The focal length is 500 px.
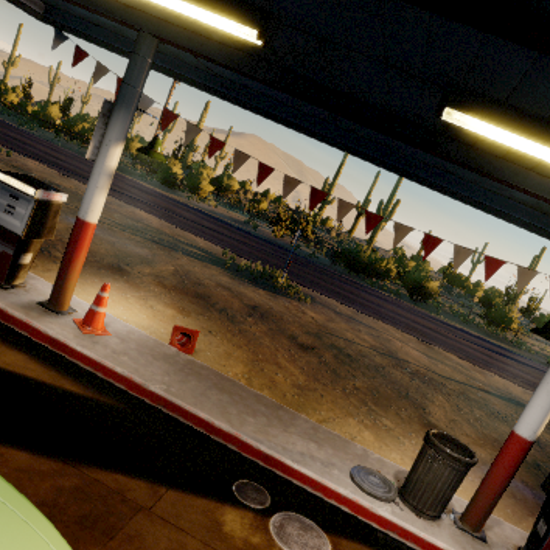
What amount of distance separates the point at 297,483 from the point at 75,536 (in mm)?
2712

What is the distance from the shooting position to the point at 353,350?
11867mm

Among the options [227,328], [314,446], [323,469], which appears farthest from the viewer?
[227,328]

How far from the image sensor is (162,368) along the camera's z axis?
6723mm

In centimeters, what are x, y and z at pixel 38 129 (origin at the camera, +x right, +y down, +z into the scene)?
(-1497, -903, 3260)

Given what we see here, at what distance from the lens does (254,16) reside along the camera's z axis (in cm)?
436

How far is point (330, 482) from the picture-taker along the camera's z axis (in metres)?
5.64

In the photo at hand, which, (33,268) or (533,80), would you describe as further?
(33,268)

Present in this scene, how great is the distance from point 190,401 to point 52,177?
14164mm

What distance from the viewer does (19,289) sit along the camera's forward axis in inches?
288

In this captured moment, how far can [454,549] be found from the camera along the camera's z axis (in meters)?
5.33

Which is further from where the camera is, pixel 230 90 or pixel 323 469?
pixel 230 90

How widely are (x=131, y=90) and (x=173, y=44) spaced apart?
0.79 m

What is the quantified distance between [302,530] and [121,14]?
6.47 metres

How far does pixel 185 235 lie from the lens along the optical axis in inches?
689

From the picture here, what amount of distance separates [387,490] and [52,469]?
150 inches

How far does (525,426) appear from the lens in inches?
222

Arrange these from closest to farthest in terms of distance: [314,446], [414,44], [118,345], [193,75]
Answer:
[414,44] < [314,446] < [118,345] < [193,75]

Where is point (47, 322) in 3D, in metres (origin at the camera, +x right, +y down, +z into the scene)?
(-3.03, 0.66, 6.65)

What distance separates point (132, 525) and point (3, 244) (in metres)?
4.64

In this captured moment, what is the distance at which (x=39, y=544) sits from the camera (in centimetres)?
250

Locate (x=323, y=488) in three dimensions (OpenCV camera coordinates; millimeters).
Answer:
(571, 2512, 5621)

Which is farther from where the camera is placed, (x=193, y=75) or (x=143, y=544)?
(x=193, y=75)
